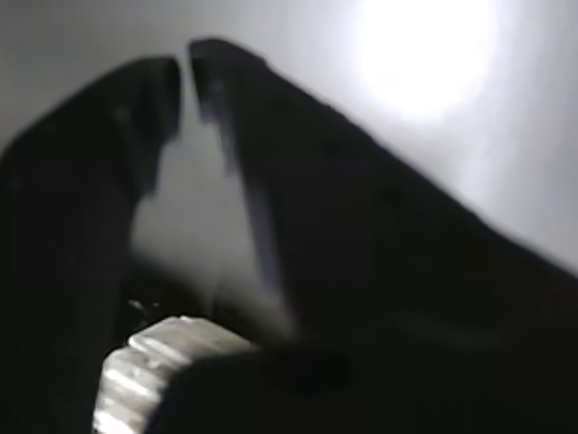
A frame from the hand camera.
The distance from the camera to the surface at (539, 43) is 13.1 cm.
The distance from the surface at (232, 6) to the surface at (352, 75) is 2.8 cm.
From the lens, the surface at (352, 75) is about 15.9 cm away.
